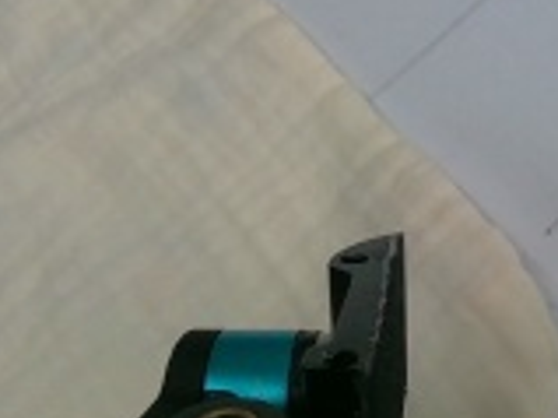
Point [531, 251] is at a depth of 5.7 inches.
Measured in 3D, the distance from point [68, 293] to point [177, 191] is 1.3 inches.
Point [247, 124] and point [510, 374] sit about 3.5 inches from each other.
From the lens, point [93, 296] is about 6.9 inches away.
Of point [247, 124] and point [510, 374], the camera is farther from point [247, 124].
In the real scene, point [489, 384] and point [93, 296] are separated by 3.5 inches, point to point.
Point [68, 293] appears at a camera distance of 7.0 inches.
